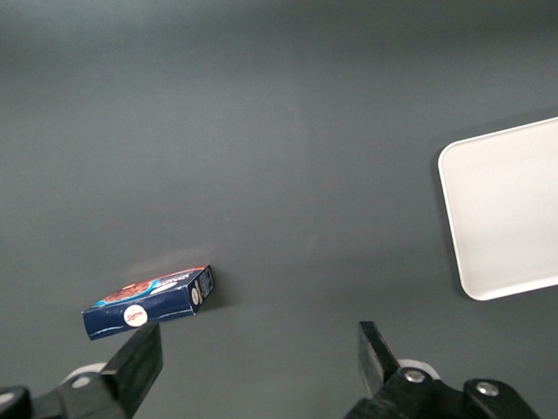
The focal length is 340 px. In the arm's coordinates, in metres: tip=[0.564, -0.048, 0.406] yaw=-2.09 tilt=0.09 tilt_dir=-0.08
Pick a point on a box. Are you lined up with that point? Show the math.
Box: at (173, 296)
Spot straight below the gripper: (281, 224)
Offset right in the picture ≈ -0.137 m
Offset up in the picture ≈ -0.076 m
Picture right, in the arm's axes = (cos(yaw), sin(yaw)) = (cos(-2.09), sin(-2.09)) = (-0.496, -0.868)
Picture up, in the arm's axes = (-sin(yaw), cos(yaw)) = (0.868, -0.496)
Move = offset right * picture right + offset up * picture up = -0.137 * (-0.496, -0.868) + (-0.076) * (0.868, -0.496) = (0.002, 0.157) m
New position = tip + move = (0.564, -0.048) + (0.002, 0.157) = (0.566, 0.109) m
Distance to move = sqrt(0.002^2 + 0.157^2) = 0.157 m
Lined up (within 0.02 m)? 0.157 >= 0.02, so no
